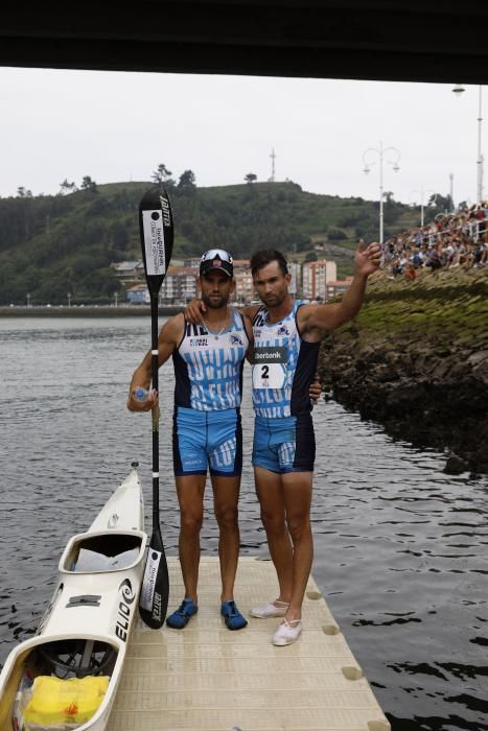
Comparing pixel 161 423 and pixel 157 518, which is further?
pixel 161 423

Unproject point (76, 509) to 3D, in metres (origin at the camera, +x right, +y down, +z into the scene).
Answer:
(-2.79, 2.40, 12.98)

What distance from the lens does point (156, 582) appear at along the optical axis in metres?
5.93

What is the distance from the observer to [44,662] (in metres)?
4.91

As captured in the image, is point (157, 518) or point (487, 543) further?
point (487, 543)

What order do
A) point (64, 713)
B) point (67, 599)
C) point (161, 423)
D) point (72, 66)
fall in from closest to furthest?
point (64, 713) → point (67, 599) → point (72, 66) → point (161, 423)

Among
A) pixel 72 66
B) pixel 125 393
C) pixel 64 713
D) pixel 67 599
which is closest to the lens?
pixel 64 713

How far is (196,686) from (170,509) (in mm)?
7779

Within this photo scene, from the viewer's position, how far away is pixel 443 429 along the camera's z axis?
18.3 m

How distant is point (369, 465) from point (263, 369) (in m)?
10.3

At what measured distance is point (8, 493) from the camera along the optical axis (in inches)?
563

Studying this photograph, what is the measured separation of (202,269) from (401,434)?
13.4 meters

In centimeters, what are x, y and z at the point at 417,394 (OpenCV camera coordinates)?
(464, 77, 2081)

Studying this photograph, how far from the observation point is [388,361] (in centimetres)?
2370

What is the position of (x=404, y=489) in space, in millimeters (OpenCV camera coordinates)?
(2799, 2154, 13531)

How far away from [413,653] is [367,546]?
10.4ft

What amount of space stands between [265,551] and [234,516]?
4.60 m

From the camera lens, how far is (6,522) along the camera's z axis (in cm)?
1226

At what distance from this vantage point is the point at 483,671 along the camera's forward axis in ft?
22.7

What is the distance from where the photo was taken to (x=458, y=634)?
7.75 m

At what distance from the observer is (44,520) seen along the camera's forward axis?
12.3 meters

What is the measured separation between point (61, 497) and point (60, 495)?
0.65 ft

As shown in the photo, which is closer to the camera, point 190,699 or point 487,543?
point 190,699
